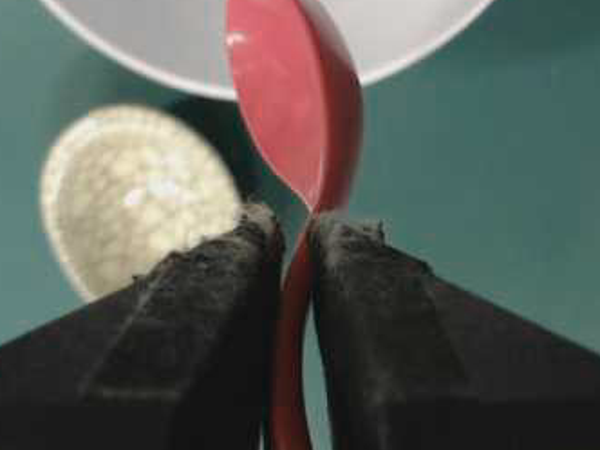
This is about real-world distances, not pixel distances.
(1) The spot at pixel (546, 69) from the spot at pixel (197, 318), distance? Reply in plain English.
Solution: Somewhere around 9.7 inches.
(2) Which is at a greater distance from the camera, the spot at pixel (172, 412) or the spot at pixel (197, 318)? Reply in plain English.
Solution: The spot at pixel (197, 318), I'd say.
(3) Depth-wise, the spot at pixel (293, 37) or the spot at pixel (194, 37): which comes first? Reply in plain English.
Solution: Going with the spot at pixel (293, 37).
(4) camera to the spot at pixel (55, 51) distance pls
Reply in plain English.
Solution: 14.0 inches or so.
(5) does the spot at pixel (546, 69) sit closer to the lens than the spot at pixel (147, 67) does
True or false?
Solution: False
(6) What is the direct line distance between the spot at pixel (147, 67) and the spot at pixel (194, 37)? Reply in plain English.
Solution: Approximately 0.7 inches.
